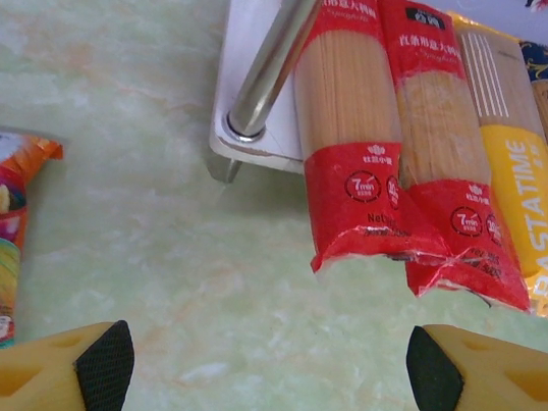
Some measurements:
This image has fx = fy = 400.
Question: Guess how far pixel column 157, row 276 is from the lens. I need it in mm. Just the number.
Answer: 274

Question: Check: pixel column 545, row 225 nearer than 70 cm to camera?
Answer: Yep.

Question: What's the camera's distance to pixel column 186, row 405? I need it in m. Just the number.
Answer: 0.247

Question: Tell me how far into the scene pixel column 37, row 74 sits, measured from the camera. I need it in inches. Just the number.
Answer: 12.1

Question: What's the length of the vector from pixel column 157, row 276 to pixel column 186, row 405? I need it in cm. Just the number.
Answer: 8.3

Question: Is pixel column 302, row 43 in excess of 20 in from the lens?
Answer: Nope.

